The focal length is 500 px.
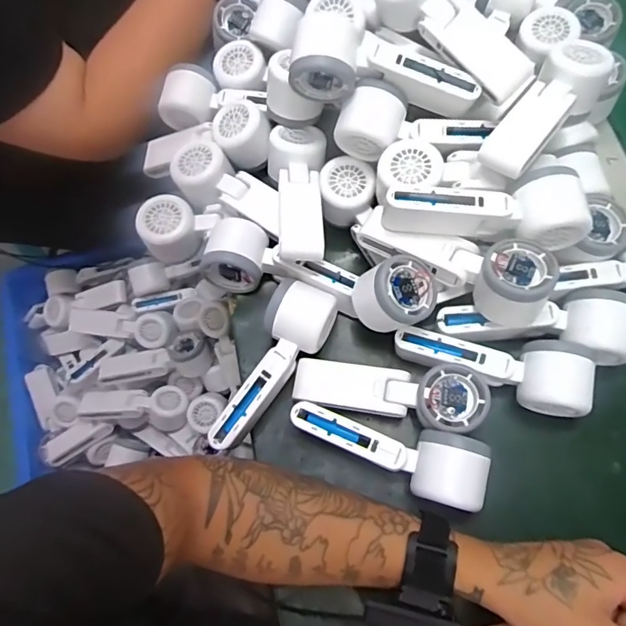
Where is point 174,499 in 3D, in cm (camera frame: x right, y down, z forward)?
(-9.6, 13.0, 34.7)

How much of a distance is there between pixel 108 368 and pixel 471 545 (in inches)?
23.37

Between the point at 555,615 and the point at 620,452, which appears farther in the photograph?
the point at 620,452

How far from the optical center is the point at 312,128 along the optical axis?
50.6 centimetres

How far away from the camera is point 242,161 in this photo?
0.518 m

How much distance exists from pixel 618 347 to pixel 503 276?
0.405ft

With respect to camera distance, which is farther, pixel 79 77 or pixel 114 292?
pixel 114 292

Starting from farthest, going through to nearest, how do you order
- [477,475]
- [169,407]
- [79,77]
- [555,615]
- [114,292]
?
[114,292] > [169,407] > [79,77] > [477,475] > [555,615]

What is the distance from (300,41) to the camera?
0.429 metres

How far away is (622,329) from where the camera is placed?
421 mm

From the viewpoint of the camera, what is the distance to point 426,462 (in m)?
0.406

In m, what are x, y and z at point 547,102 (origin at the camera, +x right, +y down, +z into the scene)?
(0.204, -0.184, 0.431)

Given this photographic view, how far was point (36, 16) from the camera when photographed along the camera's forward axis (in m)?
0.656

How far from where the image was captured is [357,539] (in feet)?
1.193

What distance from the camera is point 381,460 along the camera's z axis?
1.335 ft

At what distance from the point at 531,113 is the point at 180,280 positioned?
60.7cm

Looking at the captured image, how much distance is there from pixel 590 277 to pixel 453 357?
14.2 centimetres

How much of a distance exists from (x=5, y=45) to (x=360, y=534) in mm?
745

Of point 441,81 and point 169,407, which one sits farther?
point 169,407

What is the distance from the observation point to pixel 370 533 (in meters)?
0.364

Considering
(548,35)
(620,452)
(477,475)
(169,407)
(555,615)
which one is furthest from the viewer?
(169,407)

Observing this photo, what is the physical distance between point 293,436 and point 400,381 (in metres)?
0.111

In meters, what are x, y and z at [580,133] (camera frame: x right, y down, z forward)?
(0.257, -0.173, 0.475)
